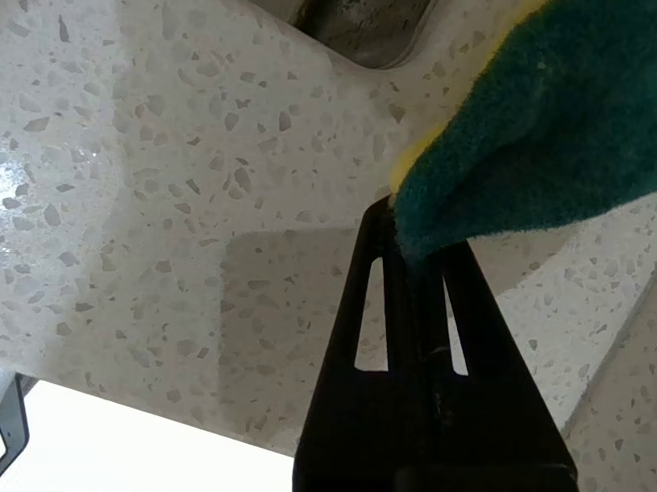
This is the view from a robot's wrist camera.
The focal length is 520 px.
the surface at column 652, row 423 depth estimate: 0.145 m.
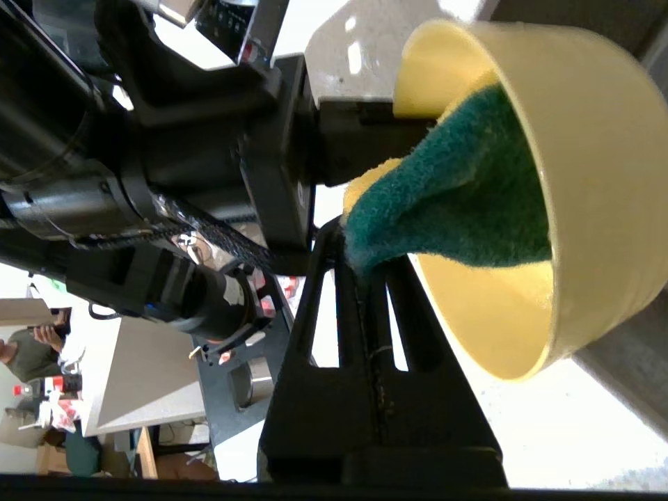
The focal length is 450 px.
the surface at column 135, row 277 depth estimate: 0.427 m.
